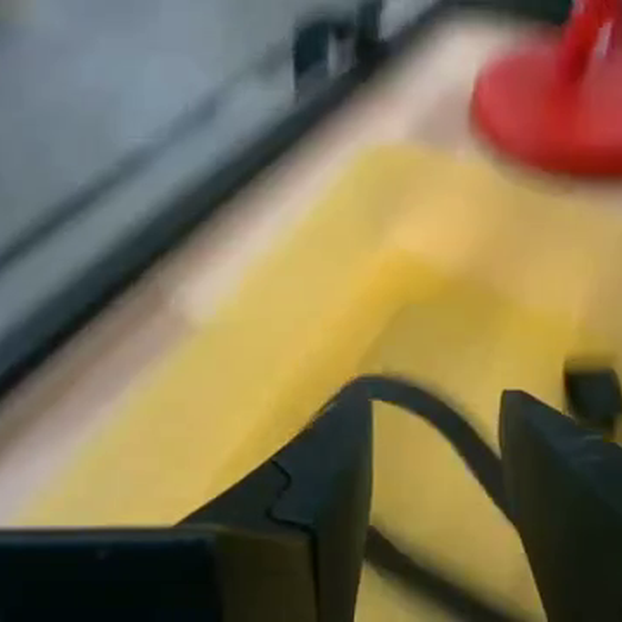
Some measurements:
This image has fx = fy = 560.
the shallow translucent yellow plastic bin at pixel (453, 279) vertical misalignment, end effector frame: down: 31 mm
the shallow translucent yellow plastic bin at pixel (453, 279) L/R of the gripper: right
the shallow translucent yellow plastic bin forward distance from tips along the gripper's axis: 201 mm
